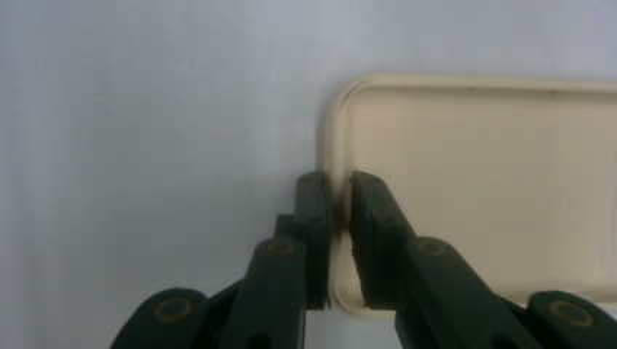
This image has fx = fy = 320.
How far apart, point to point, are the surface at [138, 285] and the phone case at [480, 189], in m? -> 0.119 metres
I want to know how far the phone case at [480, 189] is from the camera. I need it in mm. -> 100 millimetres
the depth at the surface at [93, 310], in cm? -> 11.0 centimetres
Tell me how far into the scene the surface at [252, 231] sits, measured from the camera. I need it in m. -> 0.111 metres
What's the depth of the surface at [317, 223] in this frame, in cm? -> 7.0 centimetres
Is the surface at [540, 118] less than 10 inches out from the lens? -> yes
